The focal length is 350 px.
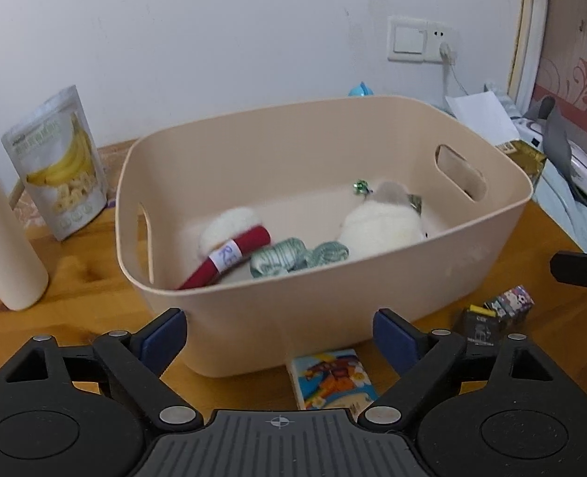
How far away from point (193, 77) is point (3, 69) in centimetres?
33.8

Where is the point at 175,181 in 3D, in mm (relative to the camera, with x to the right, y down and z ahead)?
(-112, -54, 316)

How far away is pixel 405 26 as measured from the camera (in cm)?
54.5

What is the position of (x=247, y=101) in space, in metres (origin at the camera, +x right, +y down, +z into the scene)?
(-0.079, -0.236, 0.565)

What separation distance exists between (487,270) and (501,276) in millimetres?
72

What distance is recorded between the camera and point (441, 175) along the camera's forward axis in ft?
1.091

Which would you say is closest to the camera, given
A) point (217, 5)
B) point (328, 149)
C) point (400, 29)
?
point (328, 149)

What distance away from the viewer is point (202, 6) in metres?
0.435

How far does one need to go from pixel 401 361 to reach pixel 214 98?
541 millimetres

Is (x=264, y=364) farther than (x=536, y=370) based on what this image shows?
Yes

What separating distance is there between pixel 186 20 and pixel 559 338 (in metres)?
0.627

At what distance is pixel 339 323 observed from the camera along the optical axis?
0.210 metres

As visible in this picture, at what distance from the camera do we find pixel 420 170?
0.362 metres

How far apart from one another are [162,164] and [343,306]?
0.209 metres

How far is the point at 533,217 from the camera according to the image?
374 mm

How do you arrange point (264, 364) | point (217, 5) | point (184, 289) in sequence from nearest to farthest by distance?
point (264, 364)
point (184, 289)
point (217, 5)

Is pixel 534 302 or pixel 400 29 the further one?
pixel 400 29

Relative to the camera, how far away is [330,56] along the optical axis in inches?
21.80

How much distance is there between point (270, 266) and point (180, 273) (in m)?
0.087

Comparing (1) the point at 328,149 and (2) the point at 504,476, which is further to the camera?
(1) the point at 328,149

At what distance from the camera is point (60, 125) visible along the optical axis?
0.312 meters

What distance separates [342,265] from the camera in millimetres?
163

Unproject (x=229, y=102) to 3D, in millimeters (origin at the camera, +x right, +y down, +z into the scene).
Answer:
(-109, -231, 556)
